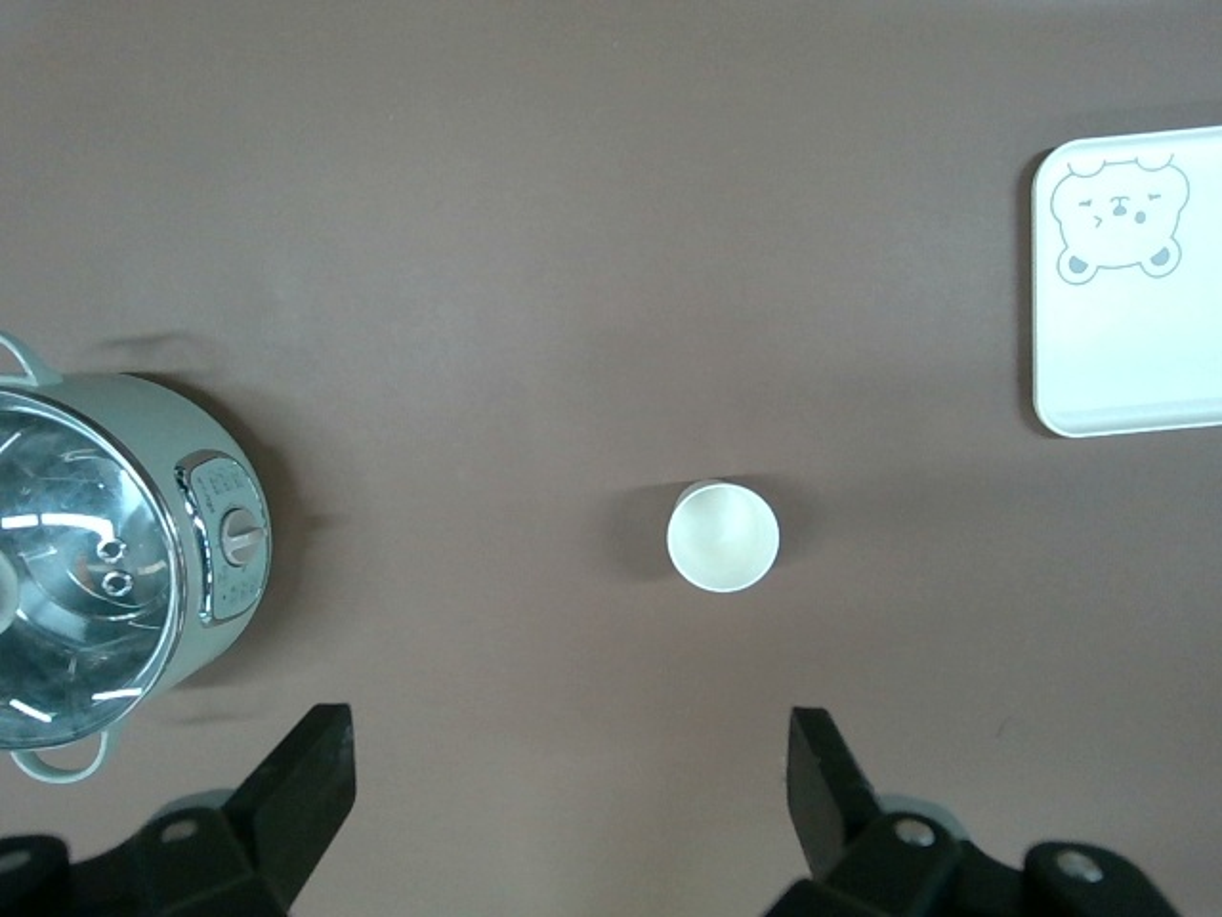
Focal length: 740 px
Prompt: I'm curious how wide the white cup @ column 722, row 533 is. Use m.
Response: 0.085 metres

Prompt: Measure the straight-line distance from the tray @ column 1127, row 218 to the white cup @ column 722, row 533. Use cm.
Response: 38.7 centimetres

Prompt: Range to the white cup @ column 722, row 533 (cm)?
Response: 58.8 centimetres

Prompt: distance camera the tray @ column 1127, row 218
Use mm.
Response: 554 millimetres

